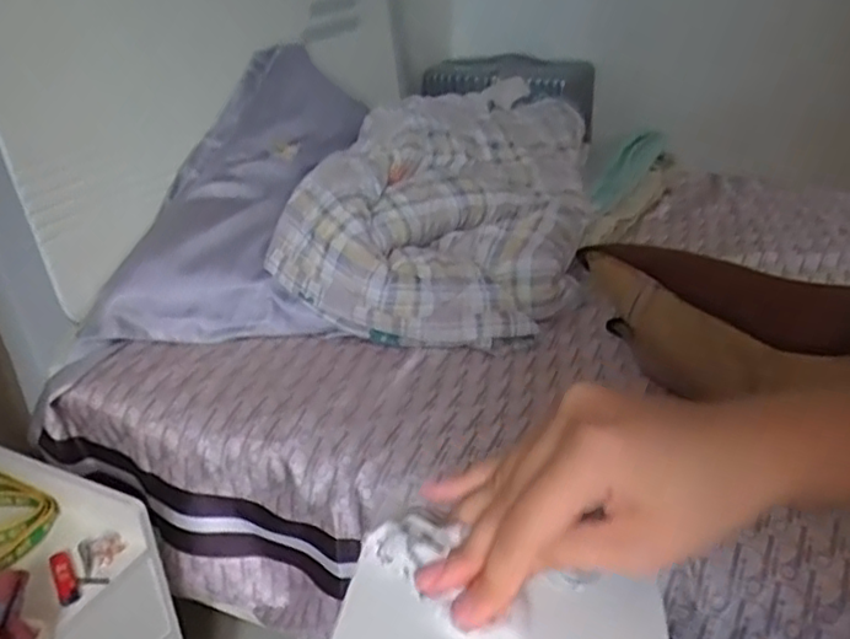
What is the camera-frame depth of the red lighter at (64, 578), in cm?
80.9
